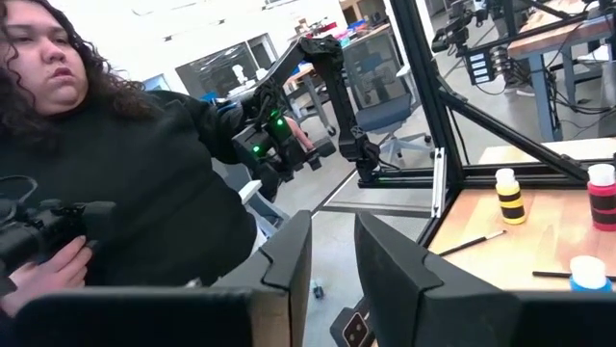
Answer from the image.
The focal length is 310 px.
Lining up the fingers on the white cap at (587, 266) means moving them 283 mm right and 152 mm down.
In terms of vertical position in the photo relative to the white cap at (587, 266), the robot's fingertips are further up.
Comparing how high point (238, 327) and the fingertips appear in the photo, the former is lower.
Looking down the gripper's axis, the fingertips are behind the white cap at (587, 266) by 173 mm.
